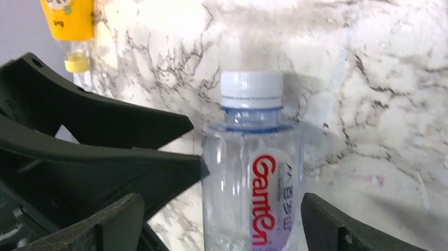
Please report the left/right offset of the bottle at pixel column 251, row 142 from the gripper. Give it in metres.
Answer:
0.015 metres to the right
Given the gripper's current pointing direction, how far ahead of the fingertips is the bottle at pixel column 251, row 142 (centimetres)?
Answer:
2.1 centimetres
